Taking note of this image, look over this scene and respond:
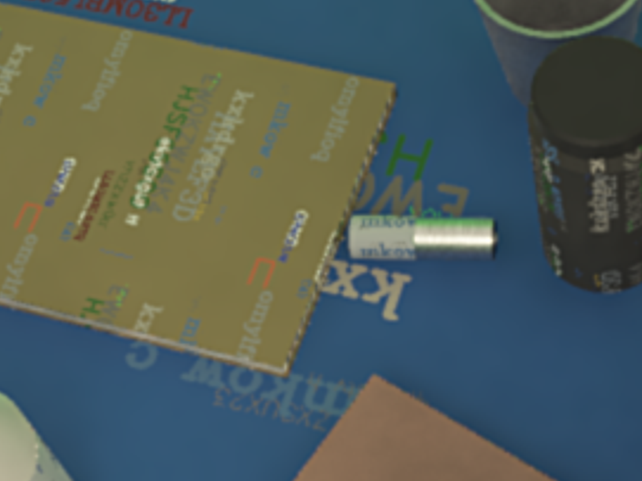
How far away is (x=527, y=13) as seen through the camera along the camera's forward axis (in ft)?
3.111

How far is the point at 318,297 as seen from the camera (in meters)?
0.907

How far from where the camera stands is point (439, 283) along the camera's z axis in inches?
35.46

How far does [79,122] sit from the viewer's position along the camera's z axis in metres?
0.970

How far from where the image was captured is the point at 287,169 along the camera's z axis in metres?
0.934
